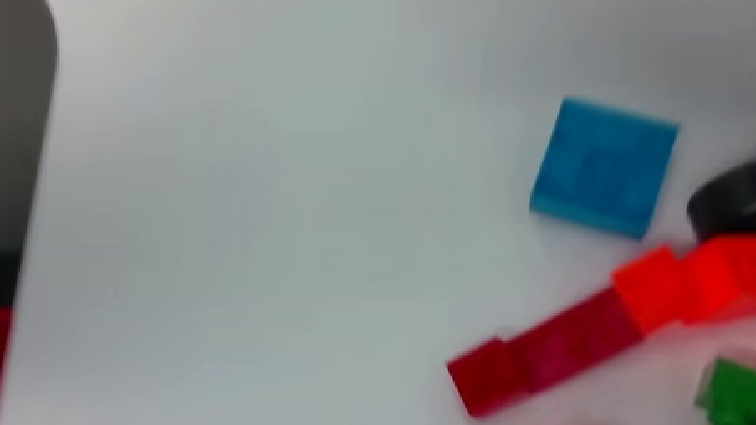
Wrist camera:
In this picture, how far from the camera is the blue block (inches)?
It's roughly 11.0 in from the lens.

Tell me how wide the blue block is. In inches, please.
1.2 in, roughly.

